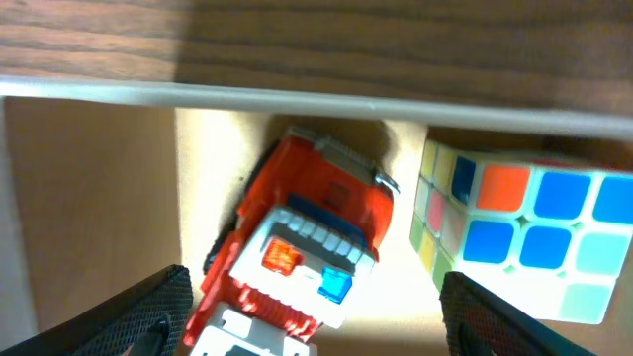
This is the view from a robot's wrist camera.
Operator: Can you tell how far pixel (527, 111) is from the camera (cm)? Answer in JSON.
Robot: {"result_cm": 15.3}
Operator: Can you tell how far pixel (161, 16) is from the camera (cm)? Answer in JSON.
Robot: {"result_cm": 14.8}
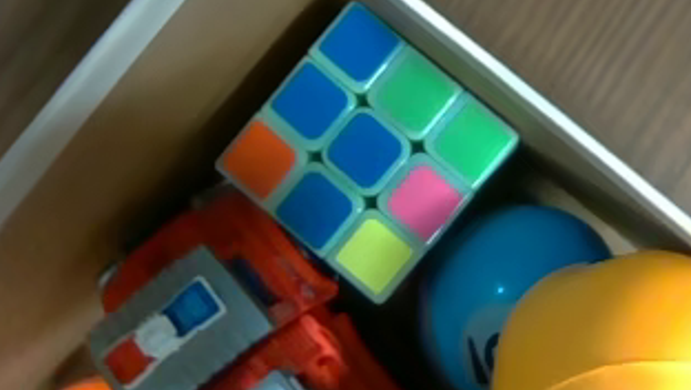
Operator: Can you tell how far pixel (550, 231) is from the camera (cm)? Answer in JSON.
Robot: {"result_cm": 17.9}
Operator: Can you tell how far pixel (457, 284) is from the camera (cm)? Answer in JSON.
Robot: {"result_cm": 18.2}
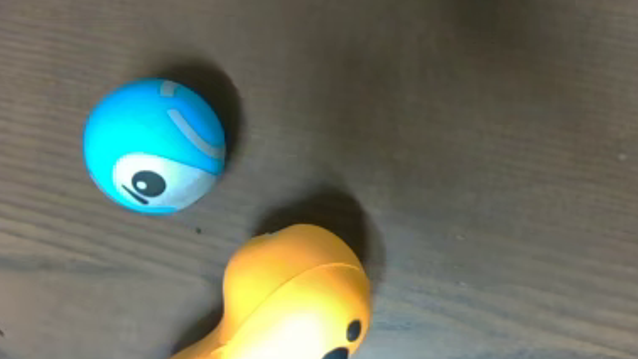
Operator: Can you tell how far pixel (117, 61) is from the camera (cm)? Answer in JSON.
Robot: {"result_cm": 29.0}
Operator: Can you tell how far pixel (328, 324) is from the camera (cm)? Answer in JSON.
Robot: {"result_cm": 20.7}
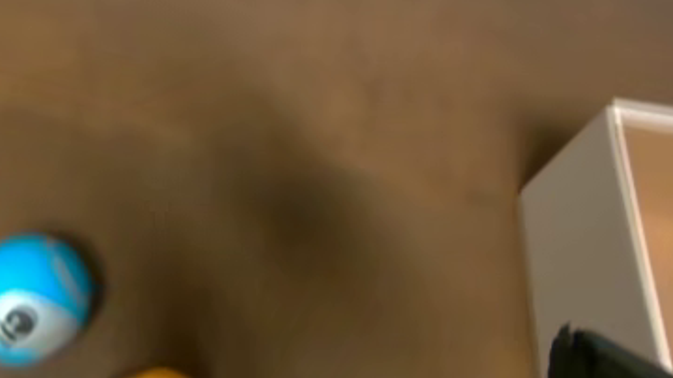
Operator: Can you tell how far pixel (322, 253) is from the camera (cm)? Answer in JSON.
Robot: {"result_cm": 35.7}
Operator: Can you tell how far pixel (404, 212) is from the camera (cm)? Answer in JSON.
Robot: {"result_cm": 38.1}
